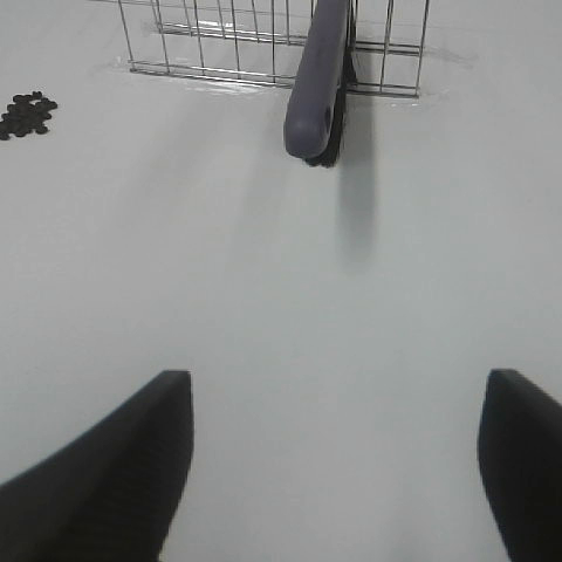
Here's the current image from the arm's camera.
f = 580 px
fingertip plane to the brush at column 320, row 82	28.3 cm
